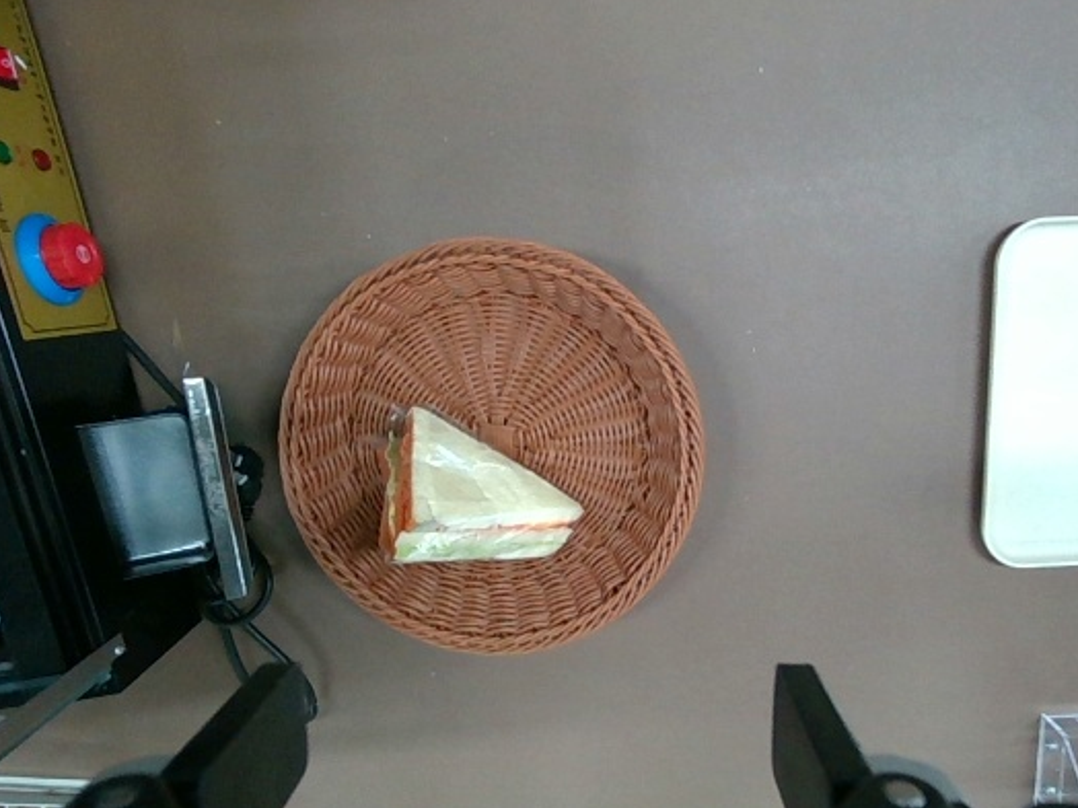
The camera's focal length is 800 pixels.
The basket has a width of 289 millimeters.
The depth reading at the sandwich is 506 millimeters.
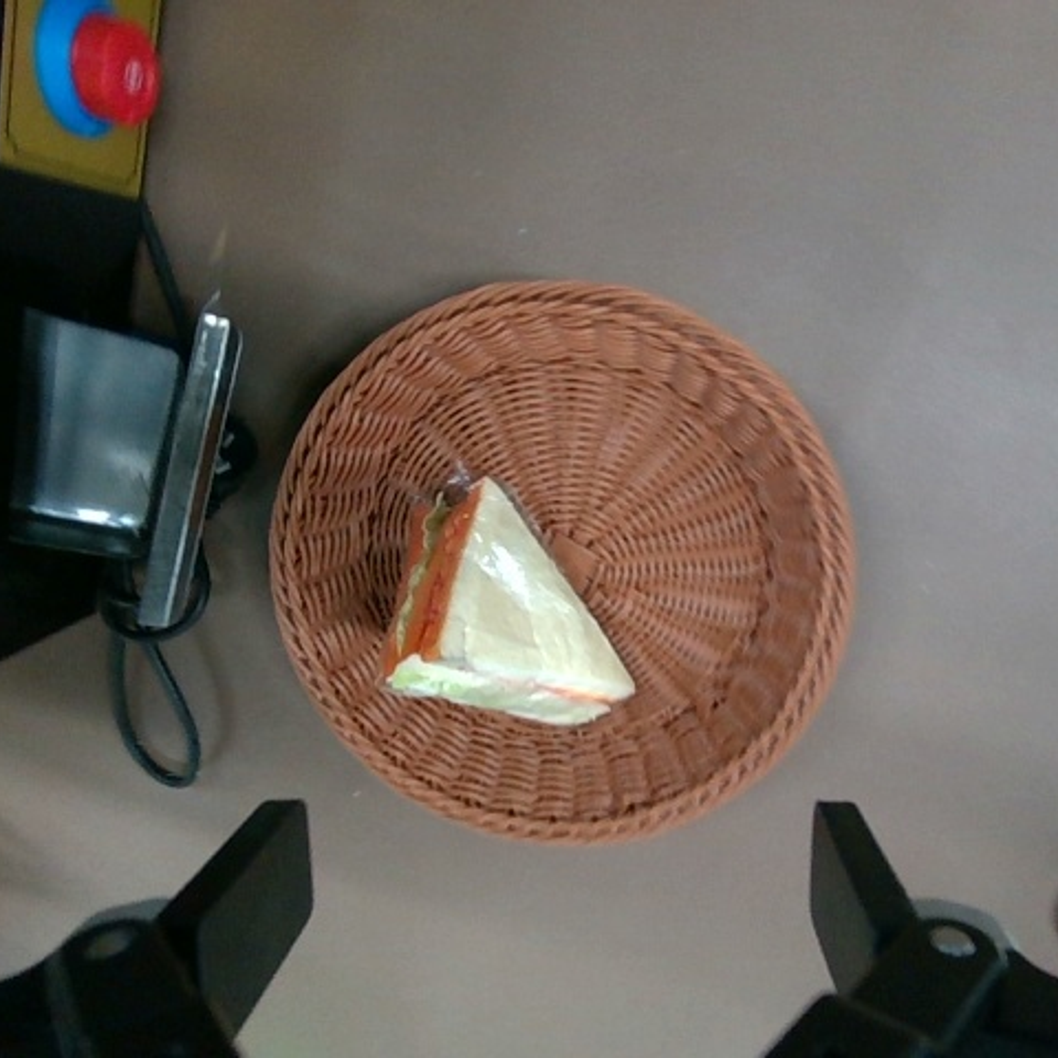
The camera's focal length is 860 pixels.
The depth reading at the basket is 449 millimeters.
